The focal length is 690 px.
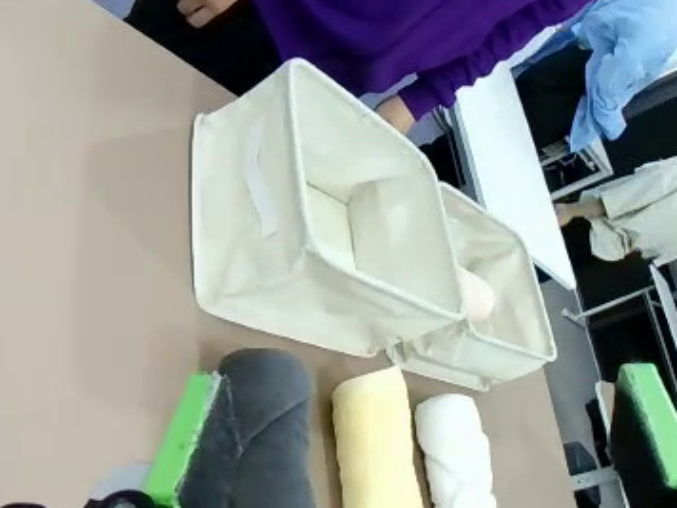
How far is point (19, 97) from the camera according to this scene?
1.668ft

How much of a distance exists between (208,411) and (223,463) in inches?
0.47

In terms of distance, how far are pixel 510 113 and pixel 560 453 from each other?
1.09 meters

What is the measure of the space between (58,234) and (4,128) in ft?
0.30

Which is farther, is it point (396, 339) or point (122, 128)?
point (396, 339)

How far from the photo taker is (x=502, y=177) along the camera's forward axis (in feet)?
5.35

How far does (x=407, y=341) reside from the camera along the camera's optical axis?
0.83m

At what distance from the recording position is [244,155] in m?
0.63

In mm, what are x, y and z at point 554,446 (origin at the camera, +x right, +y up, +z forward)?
(389, -360, 1197)

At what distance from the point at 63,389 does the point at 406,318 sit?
36.0 cm

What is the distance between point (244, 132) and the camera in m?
0.64

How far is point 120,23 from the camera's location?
640 millimetres

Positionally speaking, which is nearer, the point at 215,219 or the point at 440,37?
the point at 215,219

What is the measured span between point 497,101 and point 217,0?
4.072 ft

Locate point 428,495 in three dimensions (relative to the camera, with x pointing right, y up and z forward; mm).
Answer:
(103, -293, 794)

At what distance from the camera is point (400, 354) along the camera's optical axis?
84.7 centimetres

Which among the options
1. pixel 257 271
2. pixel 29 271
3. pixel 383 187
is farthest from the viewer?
pixel 383 187

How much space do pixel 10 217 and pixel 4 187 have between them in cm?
2.4

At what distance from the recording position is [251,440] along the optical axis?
517 millimetres

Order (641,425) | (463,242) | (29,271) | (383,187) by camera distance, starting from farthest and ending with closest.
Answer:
(463,242) → (383,187) → (29,271) → (641,425)

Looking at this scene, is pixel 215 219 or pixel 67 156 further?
pixel 215 219

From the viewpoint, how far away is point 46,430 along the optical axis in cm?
43.6

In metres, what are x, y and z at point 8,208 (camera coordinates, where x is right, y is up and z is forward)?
(-0.246, 0.029, 0.472)
